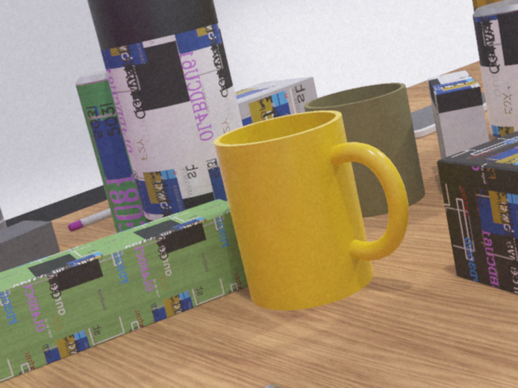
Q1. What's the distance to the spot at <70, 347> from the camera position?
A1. About 438 millimeters.

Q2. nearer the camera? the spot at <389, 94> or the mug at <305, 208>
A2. The mug at <305, 208>.

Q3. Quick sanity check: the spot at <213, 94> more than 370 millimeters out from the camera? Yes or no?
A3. Yes.

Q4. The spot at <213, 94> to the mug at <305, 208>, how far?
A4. About 117 millimeters.

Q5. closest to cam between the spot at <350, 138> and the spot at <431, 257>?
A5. The spot at <431, 257>.

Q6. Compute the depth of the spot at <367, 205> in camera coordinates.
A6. About 558 millimeters.

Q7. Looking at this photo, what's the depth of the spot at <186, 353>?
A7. About 408 millimeters.

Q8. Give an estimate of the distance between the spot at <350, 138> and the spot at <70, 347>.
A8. About 229 millimeters.

